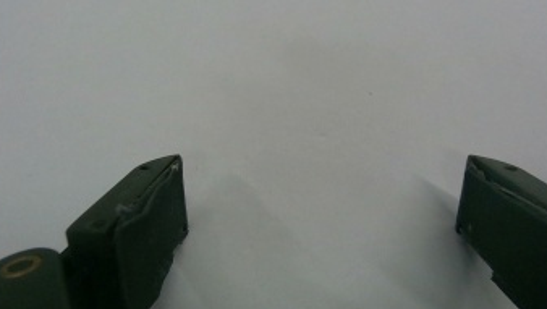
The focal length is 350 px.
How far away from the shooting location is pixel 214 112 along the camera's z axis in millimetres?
124

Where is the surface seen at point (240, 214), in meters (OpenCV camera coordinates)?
(-0.010, 0.018, 0.106)

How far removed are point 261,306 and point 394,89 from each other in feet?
0.280

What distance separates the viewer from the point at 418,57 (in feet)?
0.435

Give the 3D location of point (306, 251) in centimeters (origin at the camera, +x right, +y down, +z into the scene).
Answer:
(1.0, 2.8, 9.9)

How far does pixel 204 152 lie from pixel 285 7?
75 millimetres

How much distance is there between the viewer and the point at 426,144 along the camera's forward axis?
0.114 m

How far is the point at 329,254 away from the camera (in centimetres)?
9.9

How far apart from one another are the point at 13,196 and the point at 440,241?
129mm

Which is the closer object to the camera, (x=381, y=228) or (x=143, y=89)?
(x=381, y=228)

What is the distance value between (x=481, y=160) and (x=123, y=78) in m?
0.121

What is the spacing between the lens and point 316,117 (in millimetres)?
121

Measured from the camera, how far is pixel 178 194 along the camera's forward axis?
0.284ft

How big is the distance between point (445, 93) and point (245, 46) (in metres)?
0.077

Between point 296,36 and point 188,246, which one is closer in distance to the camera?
point 188,246

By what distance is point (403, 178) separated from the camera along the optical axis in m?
0.109

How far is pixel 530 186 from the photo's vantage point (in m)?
0.067

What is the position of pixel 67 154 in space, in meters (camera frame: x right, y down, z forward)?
(-0.067, 0.000, 0.119)

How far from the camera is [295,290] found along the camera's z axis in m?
0.094

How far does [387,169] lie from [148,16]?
11.4 cm

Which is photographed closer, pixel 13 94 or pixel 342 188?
pixel 342 188
